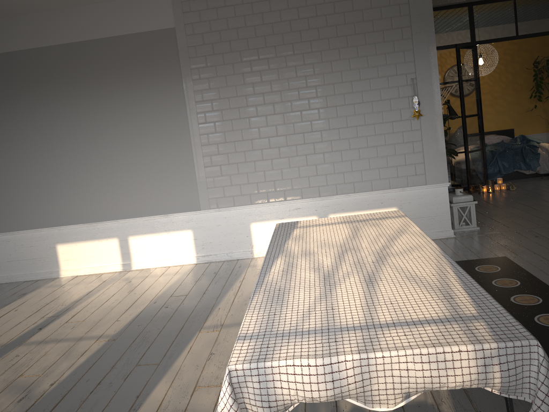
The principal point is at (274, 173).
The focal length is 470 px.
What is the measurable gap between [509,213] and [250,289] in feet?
11.7

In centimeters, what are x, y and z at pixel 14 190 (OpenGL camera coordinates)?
(-302, -19, -550)

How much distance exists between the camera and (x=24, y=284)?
5.43 m

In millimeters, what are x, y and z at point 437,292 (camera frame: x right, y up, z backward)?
(548, -401, -1598)

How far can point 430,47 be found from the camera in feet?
16.2

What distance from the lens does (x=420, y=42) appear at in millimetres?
4952

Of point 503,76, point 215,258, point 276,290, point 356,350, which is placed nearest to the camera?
point 356,350

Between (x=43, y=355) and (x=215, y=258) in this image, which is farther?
(x=215, y=258)

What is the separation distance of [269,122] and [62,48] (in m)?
2.46

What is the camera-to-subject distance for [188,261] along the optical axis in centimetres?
540

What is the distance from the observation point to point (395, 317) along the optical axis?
1.44 m

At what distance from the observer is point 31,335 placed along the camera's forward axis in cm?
383

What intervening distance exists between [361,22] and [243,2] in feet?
4.18

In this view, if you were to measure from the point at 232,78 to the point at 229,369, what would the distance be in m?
4.19

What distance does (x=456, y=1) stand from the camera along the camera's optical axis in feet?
24.1

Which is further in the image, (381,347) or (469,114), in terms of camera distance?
(469,114)

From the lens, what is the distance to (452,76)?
25.1 ft

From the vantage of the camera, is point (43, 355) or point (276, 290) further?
point (43, 355)

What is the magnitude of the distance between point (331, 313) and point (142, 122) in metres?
4.24

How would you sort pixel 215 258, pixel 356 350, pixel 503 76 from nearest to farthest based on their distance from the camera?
pixel 356 350 < pixel 215 258 < pixel 503 76

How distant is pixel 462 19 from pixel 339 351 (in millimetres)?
7491

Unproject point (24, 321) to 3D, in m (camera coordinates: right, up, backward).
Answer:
(-2.19, -1.30, -4.17)

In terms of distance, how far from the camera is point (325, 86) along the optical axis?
507cm
